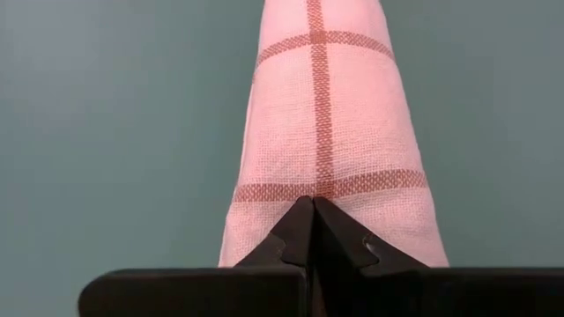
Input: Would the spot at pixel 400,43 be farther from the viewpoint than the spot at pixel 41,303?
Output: yes
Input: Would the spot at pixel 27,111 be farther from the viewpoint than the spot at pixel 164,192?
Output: yes
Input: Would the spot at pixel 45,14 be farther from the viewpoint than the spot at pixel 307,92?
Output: yes
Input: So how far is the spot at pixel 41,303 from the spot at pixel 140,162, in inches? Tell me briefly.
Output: approx 2.9 in
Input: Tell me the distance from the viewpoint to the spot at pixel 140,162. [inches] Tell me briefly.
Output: The spot at pixel 140,162 sits about 5.7 in away.
